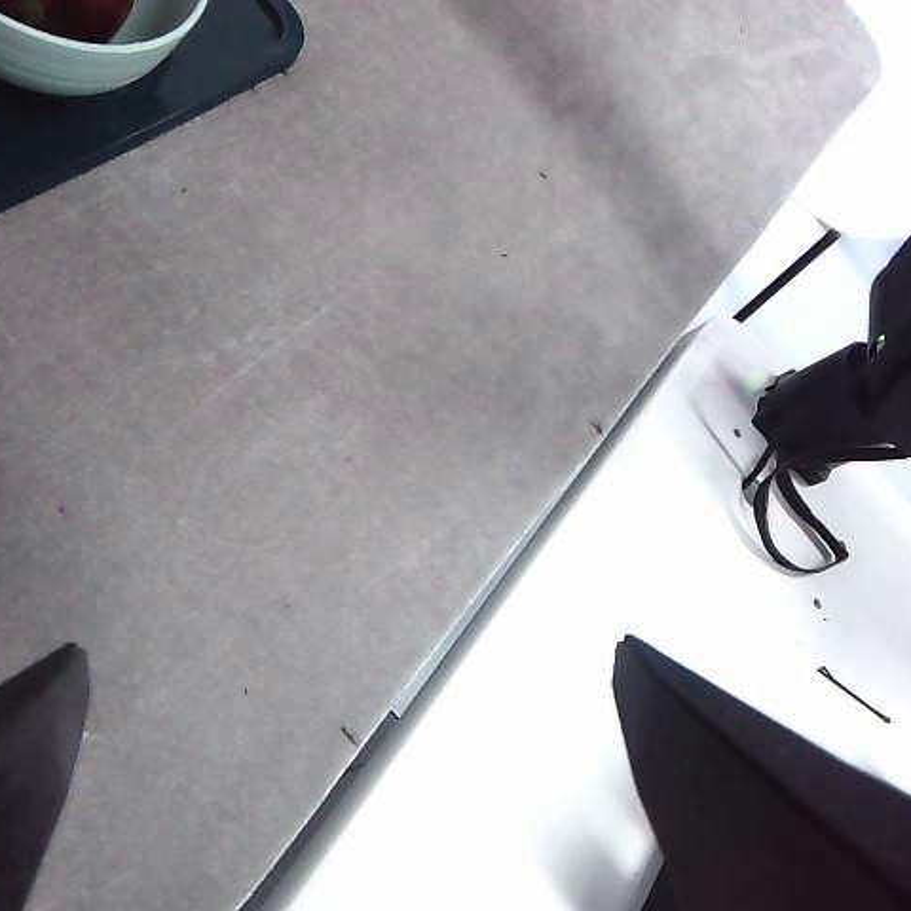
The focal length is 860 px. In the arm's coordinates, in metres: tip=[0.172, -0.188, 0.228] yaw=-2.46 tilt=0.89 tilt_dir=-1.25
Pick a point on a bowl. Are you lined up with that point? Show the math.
Bowl: pixel (57, 65)
Going straight down, the gripper lands at: (118, 794)
Error right in the picture ≈ -0.062 m
Error up in the picture ≈ 0.250 m
Picture right, in the arm's axes = (cos(yaw), sin(yaw)) = (cos(-2.46), sin(-2.46)) = (-0.777, -0.630)
Picture up, in the arm's axes = (-sin(yaw), cos(yaw)) = (0.630, -0.777)
Move = error right × picture right + error up × picture up = -0.062 × (-0.777, -0.630) + 0.250 × (0.630, -0.777) = (0.206, -0.155) m
Target = tip + move = (0.172, -0.188) + (0.206, -0.155) = (0.378, -0.343) m
Length of the move = √(0.206² + (-0.155)²) = 0.258 m
Lined up (within 0.02 m)? 0.258 ≥ 0.02, so no
